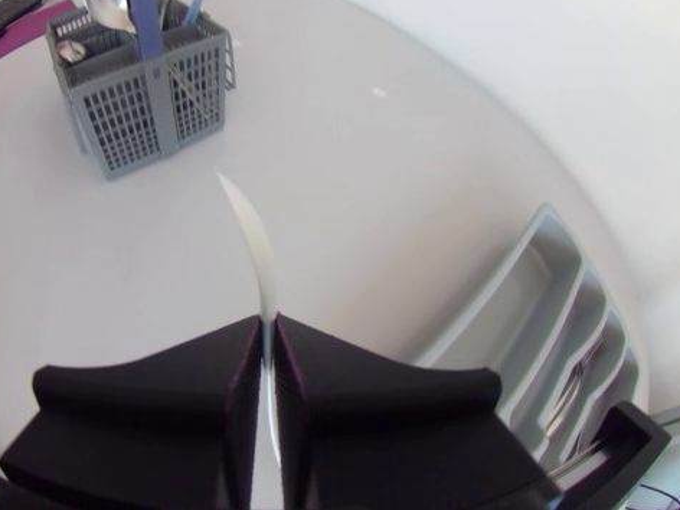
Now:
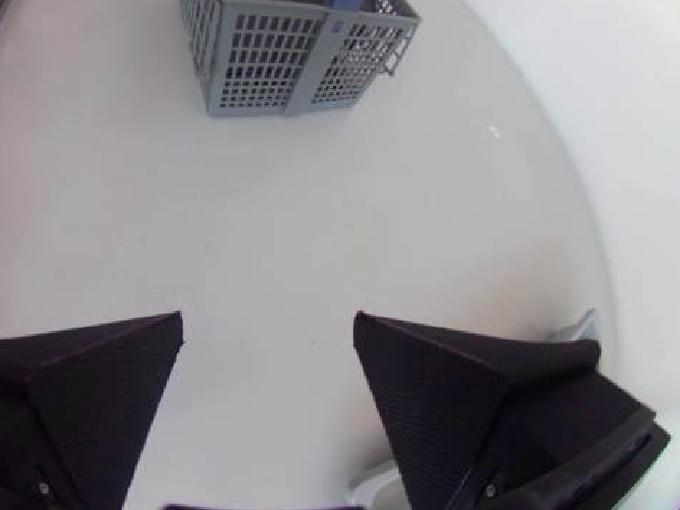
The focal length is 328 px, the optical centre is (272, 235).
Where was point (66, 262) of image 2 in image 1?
[32, 321]
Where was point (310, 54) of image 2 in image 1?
[150, 102]
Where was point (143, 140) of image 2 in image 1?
[66, 215]
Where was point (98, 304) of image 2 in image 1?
[59, 344]
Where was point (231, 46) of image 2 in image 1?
[91, 122]
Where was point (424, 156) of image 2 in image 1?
[302, 140]
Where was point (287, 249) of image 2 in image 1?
[189, 258]
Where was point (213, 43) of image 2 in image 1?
[81, 125]
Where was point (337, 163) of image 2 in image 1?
[219, 177]
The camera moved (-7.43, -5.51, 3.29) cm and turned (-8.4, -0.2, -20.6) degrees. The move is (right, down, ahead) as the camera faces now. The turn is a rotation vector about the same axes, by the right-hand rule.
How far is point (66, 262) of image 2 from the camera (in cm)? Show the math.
In image 1: (32, 321)
Lens distortion: too large to triangulate
Estimated depth ≈ 19.4 cm
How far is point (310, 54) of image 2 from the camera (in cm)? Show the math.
In image 1: (150, 102)
Lens distortion: too large to triangulate
Estimated depth ≈ 19.4 cm
